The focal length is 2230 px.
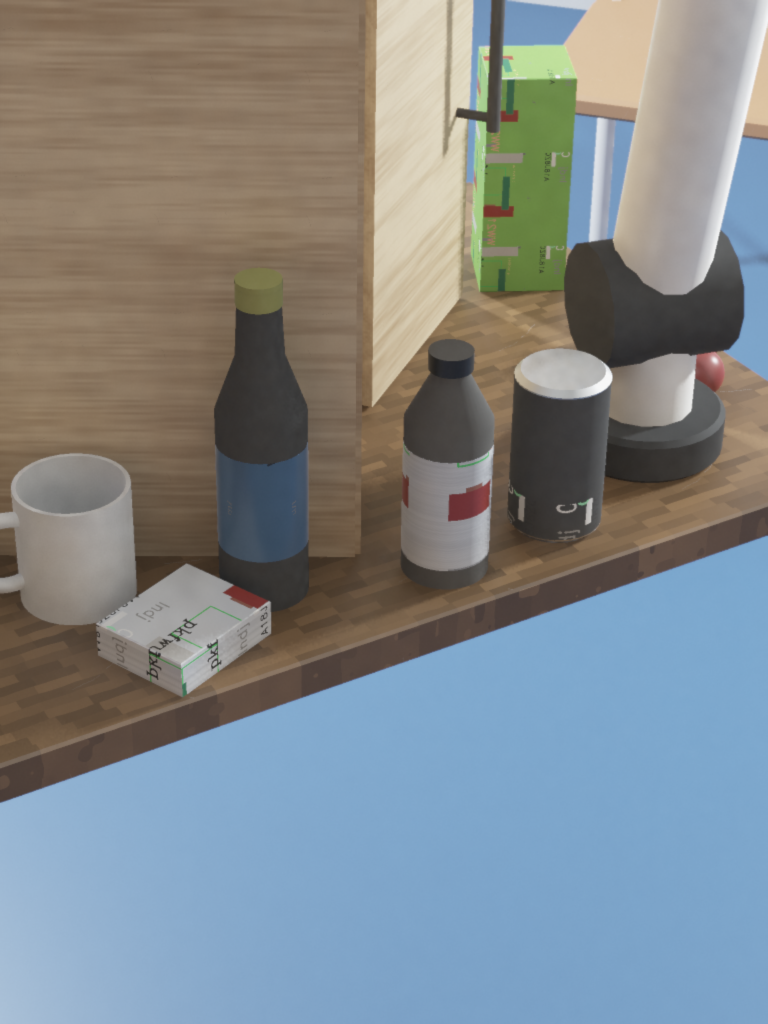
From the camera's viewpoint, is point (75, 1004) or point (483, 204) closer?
point (483, 204)

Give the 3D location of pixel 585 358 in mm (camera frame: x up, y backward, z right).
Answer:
(105, -1524, 138)

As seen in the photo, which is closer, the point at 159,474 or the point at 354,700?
the point at 159,474

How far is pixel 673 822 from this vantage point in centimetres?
247.5

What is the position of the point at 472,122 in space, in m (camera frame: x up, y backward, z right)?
(0.721, -4.133, 0.164)

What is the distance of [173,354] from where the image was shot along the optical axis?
1448 millimetres

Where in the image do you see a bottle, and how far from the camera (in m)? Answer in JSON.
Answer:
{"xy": [447, 473], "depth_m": 1.453}

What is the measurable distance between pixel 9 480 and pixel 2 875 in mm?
992

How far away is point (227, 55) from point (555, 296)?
0.588 metres

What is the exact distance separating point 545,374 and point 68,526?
1.104ft

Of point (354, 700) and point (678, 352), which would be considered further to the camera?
point (354, 700)

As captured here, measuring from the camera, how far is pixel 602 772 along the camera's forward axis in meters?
2.546

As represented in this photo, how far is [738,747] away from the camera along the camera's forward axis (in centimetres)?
258.8

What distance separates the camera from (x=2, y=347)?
4.735ft

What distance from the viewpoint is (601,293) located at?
1.562 meters

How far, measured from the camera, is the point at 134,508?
1511mm

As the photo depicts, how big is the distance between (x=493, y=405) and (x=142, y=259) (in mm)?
392

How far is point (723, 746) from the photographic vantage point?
2.589m
